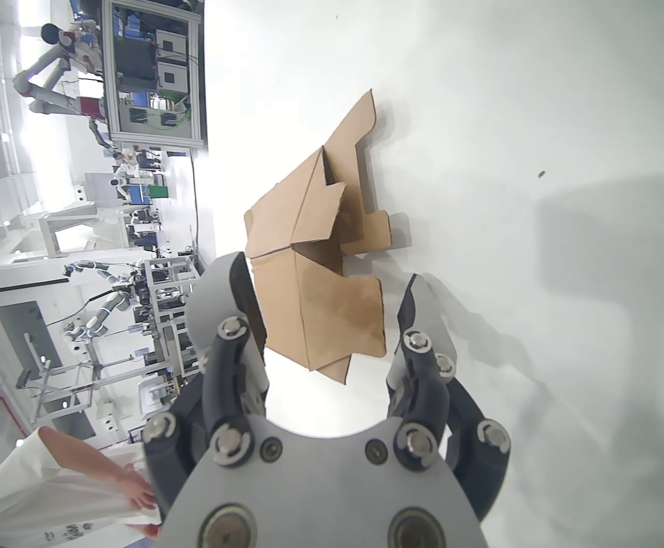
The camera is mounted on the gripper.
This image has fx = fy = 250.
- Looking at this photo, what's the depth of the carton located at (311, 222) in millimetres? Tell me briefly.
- 144 millimeters or so.
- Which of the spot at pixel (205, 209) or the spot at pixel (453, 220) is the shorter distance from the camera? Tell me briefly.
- The spot at pixel (453, 220), by the look of it.
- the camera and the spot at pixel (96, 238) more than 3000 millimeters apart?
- yes
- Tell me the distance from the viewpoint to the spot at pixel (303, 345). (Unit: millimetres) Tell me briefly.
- 158 millimeters from the camera.
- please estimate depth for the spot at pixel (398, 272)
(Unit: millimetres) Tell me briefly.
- Roughly 143 millimeters.
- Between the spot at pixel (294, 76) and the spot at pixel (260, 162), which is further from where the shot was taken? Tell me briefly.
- The spot at pixel (260, 162), by depth.
